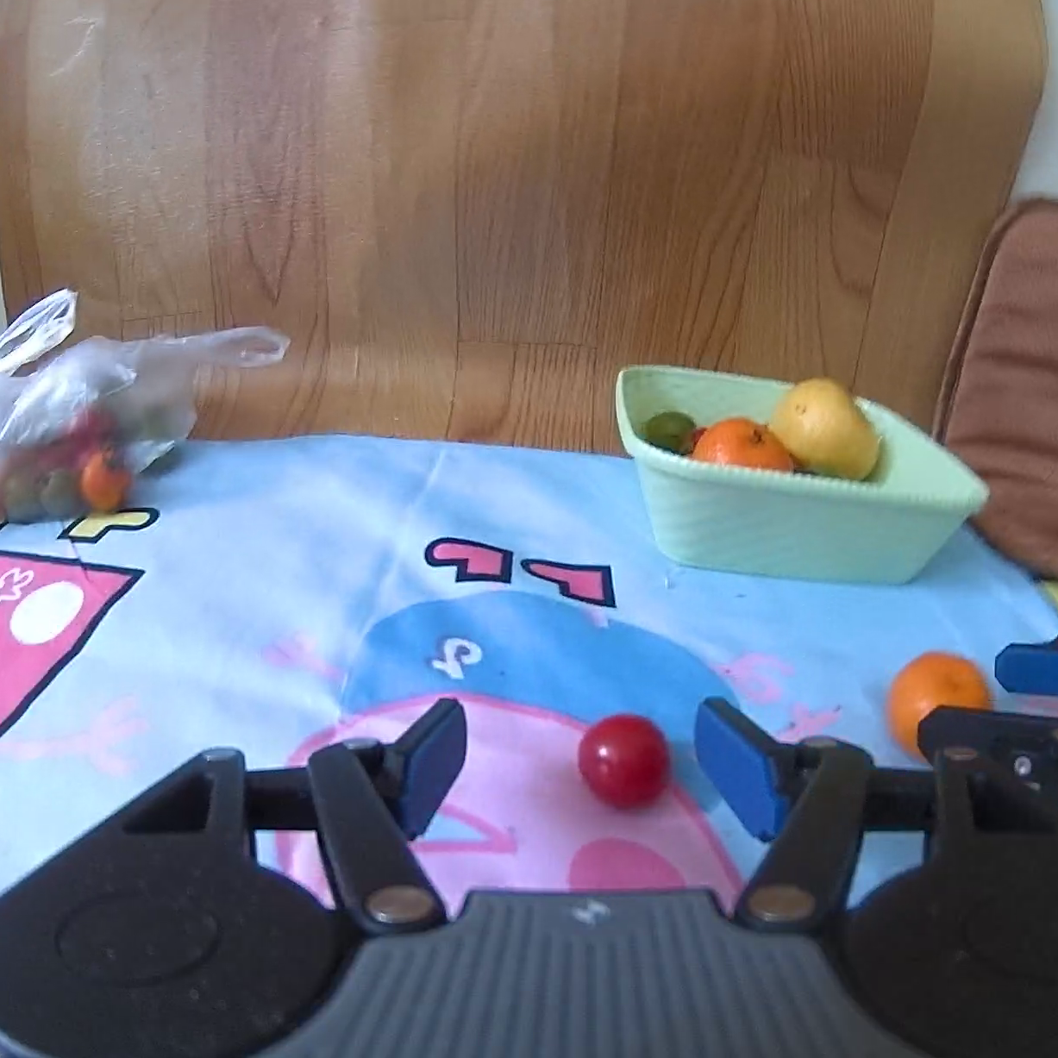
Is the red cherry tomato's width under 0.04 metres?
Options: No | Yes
Yes
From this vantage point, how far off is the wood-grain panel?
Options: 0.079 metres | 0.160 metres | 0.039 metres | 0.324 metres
0.324 metres
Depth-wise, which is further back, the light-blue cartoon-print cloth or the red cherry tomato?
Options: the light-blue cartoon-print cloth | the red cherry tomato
the light-blue cartoon-print cloth
